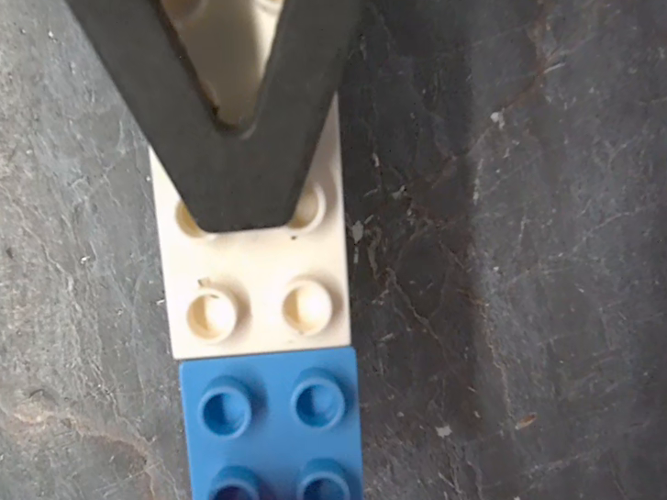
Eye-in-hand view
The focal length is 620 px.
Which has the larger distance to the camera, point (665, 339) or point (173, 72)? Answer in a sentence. Point (665, 339) lies farther out.
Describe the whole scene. A white toy brick and a blue toy brick lie end to end on a dark grey, scuffed surface with pale marks. A black V-shaped part, likely the gripper, reaches in from the top and covers part of the white brick.
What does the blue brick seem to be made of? It seems to be made of plastic.
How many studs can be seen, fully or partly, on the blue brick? Four studs
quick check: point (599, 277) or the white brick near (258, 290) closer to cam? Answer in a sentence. That would be the white brick near (258, 290).
